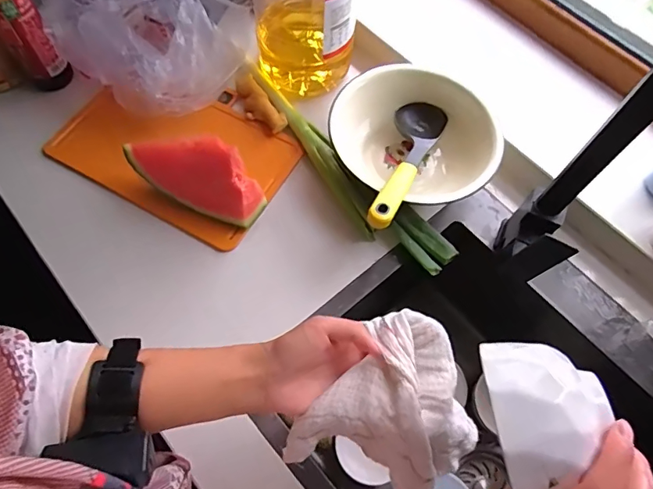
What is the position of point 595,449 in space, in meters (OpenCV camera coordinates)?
(0.154, 0.118, 0.257)

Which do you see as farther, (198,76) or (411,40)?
(411,40)

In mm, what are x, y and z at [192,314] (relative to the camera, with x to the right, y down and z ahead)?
(-178, 93, 601)

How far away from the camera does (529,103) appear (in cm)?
88.3

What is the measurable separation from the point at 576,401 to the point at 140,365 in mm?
303

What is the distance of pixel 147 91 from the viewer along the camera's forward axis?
1.969ft

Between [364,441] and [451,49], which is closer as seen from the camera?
[364,441]

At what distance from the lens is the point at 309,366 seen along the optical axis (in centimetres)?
37.7

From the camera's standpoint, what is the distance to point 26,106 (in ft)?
2.264

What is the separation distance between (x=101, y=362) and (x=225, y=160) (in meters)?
0.281

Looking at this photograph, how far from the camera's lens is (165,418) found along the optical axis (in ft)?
1.138

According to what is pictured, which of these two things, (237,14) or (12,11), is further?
(237,14)

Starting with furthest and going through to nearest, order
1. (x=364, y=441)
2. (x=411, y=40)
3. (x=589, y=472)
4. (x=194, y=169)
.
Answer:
(x=411, y=40) > (x=194, y=169) > (x=364, y=441) > (x=589, y=472)

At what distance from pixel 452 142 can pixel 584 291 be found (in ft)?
0.937

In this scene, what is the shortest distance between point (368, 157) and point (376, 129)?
46 mm

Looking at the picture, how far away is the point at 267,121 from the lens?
0.679 m

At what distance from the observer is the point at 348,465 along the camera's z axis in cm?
66.5

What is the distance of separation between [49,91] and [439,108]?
58.7cm

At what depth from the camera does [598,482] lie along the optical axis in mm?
247

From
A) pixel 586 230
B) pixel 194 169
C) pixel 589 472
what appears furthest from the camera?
pixel 586 230

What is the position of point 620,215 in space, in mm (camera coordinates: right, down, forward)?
(390, -38, 603)

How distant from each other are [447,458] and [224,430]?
0.259 meters

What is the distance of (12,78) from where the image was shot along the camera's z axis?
673mm
